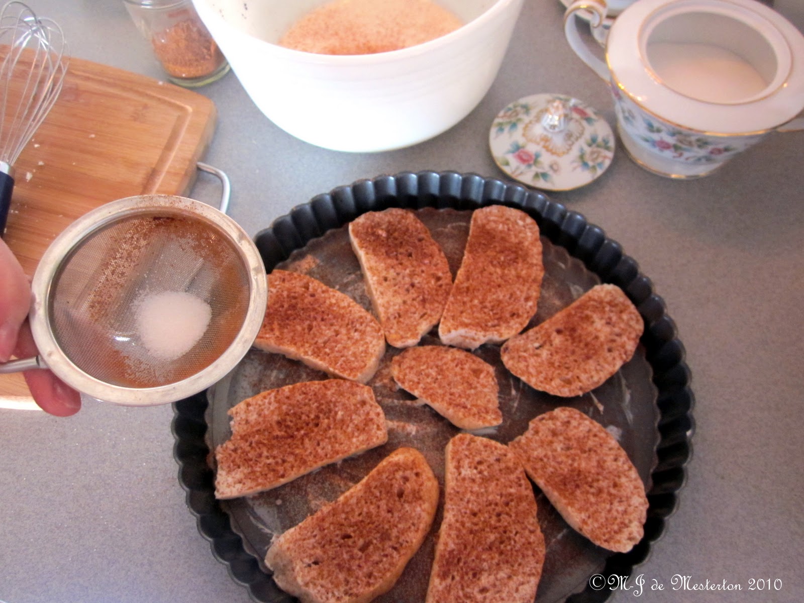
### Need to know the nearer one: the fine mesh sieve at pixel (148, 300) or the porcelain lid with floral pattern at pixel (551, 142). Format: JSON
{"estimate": "fine mesh sieve"}

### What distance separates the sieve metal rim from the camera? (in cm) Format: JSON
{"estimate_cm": 35}

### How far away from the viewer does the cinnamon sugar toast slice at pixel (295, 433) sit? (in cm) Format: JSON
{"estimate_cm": 37}

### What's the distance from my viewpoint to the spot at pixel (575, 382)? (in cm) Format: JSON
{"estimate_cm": 37}

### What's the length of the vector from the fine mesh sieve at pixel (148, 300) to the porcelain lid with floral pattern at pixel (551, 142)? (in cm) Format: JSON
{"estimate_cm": 24}

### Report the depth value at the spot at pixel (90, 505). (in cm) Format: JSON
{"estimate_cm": 37}

